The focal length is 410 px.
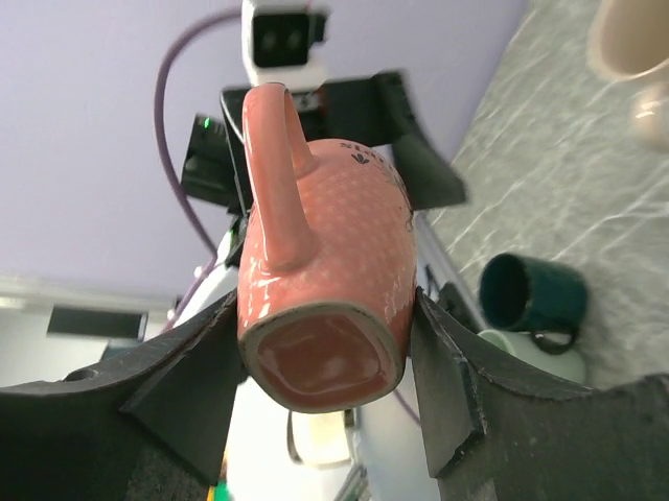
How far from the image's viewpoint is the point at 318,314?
0.110m

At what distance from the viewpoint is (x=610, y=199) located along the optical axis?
0.441 m

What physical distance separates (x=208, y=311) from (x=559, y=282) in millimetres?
419

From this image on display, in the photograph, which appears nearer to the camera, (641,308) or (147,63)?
(641,308)

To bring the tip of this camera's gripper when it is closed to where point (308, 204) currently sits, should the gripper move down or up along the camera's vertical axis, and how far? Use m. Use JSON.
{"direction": "up", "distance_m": 0.032}

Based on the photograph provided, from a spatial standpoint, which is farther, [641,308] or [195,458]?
[641,308]

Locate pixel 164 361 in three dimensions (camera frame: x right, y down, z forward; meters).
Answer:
(-0.037, 0.023, 0.084)

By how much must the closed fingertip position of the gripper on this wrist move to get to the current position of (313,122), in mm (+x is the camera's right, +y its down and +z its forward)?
(-16, -109, 145)

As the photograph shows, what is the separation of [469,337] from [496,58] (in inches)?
27.79

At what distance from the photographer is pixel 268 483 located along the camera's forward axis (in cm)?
214.8

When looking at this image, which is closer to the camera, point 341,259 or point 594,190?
point 341,259

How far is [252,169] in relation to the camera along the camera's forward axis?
0.111m

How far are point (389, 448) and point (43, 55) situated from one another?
2.932 feet

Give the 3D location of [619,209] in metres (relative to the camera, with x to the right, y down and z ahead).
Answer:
(0.293, -0.042, 0.430)

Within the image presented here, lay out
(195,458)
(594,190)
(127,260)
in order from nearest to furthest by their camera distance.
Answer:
(195,458) < (594,190) < (127,260)

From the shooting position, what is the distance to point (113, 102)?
0.624 meters

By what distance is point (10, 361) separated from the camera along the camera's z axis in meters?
2.500

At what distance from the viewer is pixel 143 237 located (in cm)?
76.8

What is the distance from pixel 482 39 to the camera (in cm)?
65.7

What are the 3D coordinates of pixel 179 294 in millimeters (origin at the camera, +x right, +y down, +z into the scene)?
(-342, 97, 857)

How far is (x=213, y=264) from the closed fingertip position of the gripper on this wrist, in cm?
34.1

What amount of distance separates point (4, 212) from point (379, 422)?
819mm

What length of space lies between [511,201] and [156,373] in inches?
23.33

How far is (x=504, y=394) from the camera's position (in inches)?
2.38

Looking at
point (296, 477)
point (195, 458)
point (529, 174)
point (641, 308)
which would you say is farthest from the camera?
point (296, 477)

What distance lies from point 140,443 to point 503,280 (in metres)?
0.486

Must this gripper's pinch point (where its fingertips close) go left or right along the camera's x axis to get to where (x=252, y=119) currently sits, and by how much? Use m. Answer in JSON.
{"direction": "left", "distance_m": 0.019}
